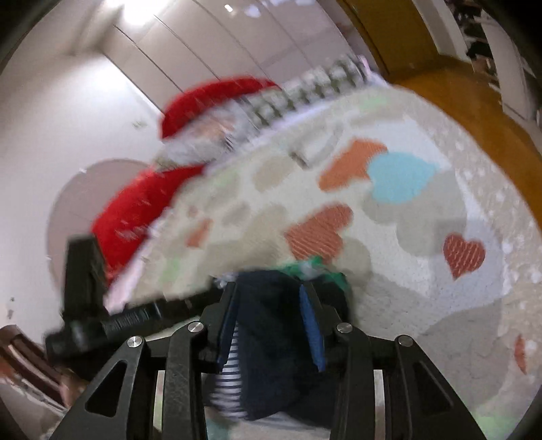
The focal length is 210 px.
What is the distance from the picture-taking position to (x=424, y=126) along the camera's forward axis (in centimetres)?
21.9

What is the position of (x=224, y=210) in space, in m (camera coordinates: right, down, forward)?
(-0.097, -0.050, 0.455)

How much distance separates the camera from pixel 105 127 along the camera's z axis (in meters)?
1.434

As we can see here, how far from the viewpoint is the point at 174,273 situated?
16.90 inches

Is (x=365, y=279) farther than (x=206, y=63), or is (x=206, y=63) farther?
(x=206, y=63)

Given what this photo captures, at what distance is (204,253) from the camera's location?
39.6 centimetres

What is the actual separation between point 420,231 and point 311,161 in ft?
0.783

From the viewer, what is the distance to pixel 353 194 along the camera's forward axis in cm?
24.6

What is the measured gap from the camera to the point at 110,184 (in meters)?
1.450

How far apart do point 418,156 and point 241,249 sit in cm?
29.5

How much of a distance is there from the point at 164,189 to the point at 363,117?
0.751m

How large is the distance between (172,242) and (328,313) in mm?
551

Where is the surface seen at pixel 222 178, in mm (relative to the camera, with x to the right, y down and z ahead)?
(-132, -158, 577)

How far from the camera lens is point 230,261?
0.328m

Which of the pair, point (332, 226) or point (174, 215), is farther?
point (174, 215)

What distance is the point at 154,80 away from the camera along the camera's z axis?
5.515 feet

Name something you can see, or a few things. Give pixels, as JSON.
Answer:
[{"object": "pants", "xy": [271, 324]}, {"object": "wooden floor", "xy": [474, 97]}]

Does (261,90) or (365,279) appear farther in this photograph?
(261,90)
